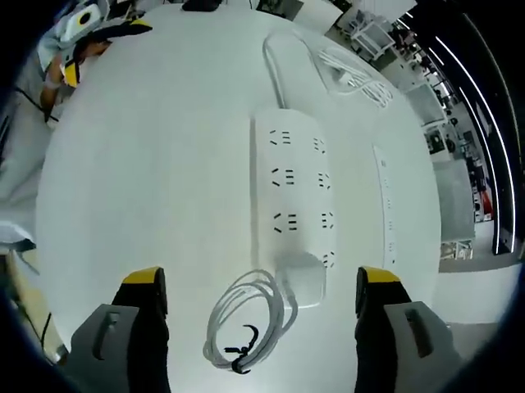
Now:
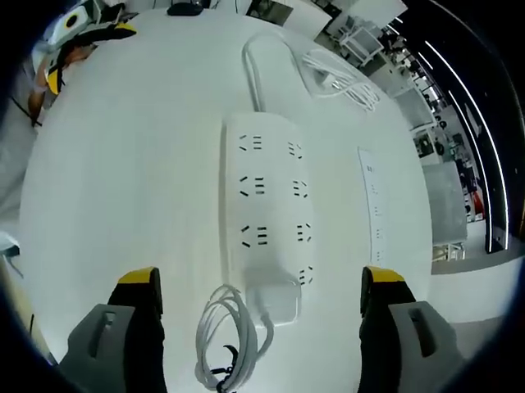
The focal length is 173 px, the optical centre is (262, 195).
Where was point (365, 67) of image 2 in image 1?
[376, 61]
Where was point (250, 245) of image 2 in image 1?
[281, 230]
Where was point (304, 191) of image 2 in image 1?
[328, 182]
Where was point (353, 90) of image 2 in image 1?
[368, 88]
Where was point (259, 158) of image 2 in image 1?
[288, 152]
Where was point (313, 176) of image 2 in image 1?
[333, 169]
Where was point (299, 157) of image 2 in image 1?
[323, 152]
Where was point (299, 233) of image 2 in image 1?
[324, 221]
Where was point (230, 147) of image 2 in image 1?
[261, 141]
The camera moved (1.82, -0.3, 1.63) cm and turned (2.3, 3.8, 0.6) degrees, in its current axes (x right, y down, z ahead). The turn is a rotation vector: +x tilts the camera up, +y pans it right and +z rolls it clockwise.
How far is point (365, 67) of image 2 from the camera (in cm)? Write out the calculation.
Same point in image 1: (376, 61)
Lens distortion: too large to triangulate
Depth ≈ 181.8 cm
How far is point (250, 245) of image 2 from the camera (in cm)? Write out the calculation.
Same point in image 1: (281, 230)
Lens distortion: small
With the camera's turn undone = (281, 230) rotated by (-2.3, -3.8, -0.6) degrees = (270, 237)
Parallax in x = 270 - 250 = 20 px
Pixels from centre = 270 - 262 = 8 px
Depth = (focal length * move right - pixels from centre * move ahead) / parallax = (173 * 1.82 - 8 * 1.63) / 20 = (314.86 - 13.04) / 20 = 301.82 / 20 = 15.1 cm
